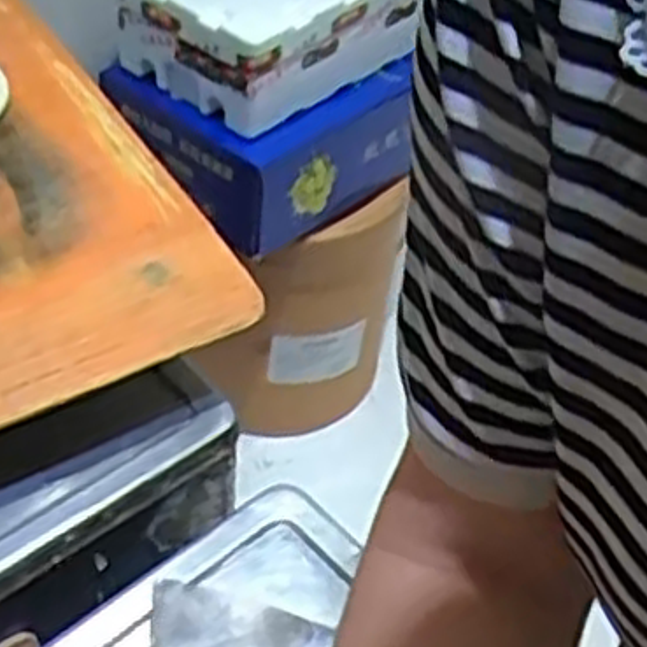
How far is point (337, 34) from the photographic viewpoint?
1.365 metres

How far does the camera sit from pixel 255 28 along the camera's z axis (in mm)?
1290

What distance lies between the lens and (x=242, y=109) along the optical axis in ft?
4.389

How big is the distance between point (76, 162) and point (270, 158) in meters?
0.568

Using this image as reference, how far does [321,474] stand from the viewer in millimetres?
1641

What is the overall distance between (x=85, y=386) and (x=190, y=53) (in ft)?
2.577

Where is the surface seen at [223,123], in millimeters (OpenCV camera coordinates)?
(-121, -240, 1387)

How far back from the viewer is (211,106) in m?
1.382

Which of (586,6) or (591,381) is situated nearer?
(586,6)

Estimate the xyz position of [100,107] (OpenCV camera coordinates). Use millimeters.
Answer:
(-162, -156, 833)

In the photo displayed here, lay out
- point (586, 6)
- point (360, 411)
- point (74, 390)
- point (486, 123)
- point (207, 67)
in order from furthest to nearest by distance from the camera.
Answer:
1. point (360, 411)
2. point (207, 67)
3. point (74, 390)
4. point (486, 123)
5. point (586, 6)

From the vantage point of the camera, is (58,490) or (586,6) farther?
(58,490)

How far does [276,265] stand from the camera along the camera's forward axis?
142.4 centimetres

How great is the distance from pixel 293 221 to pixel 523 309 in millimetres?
1096

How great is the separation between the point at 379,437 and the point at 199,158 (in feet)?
1.732

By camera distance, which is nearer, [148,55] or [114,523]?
[114,523]

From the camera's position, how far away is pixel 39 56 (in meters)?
0.873

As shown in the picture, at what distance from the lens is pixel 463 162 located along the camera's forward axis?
0.307 meters

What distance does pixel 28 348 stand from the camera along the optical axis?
655 mm

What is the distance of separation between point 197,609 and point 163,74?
910 mm

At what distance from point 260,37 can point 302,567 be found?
2.614ft

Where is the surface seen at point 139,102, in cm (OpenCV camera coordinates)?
(-23.0, -27.6, 143.6)

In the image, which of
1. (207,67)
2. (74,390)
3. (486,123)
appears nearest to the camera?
(486,123)
